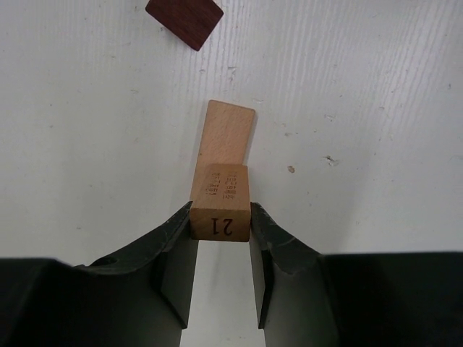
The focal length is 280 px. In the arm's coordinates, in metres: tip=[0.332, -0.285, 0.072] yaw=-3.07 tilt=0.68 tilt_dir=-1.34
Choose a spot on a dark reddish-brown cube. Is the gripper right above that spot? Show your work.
Dark reddish-brown cube: at (192, 19)
Where the gripper would land: (222, 208)
Error right in the picture ≈ -0.024 m
Error up in the picture ≈ 0.105 m
Picture right, in the arm's axes = (cos(yaw), sin(yaw)) = (cos(-3.07), sin(-3.07)) = (-0.997, -0.072)
Picture up, in the arm's axes = (-sin(yaw), cos(yaw)) = (0.072, -0.997)
Move = error right × picture right + error up × picture up = -0.024 × (-0.997, -0.072) + 0.105 × (0.072, -0.997) = (0.031, -0.103) m
Target = tip + move = (0.332, -0.285) + (0.031, -0.103) = (0.363, -0.388) m
Length of the move = √(0.031² + (-0.103)²) = 0.108 m
Lined up (within 0.02 m)? 0.108 ≥ 0.02, so no
